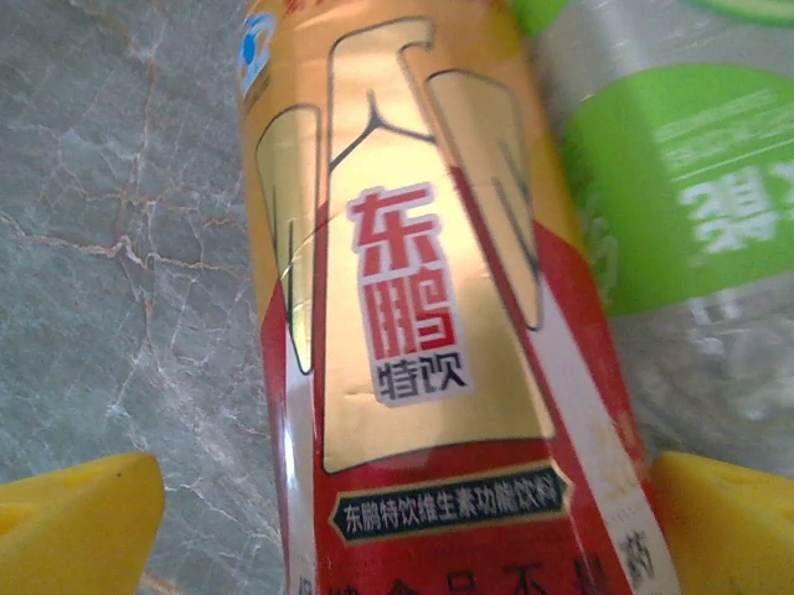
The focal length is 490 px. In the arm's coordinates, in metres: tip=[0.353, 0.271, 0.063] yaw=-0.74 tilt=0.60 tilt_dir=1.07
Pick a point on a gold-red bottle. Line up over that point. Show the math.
Gold-red bottle: pixel (410, 310)
Where the gripper would land: (403, 475)
Error right in the image ≈ 0.005 m
Error up in the image ≈ 0.030 m
Image right, in the arm's axes = (cos(yaw), sin(yaw)) = (cos(-0.74), sin(-0.74)) = (0.738, -0.674)
Image up, in the arm's axes = (-sin(yaw), cos(yaw)) = (0.674, 0.738)
Move = error right × image right + error up × image up = 0.005 × (0.738, -0.674) + 0.030 × (0.674, 0.738) = (0.024, 0.019) m
New position = tip + move = (0.353, 0.271) + (0.024, 0.019) = (0.377, 0.290) m
Distance to move = √(0.024² + 0.019²) = 0.031 m
Lined up before the move (within 0.02 m)? 0.031 ≥ 0.02, so no
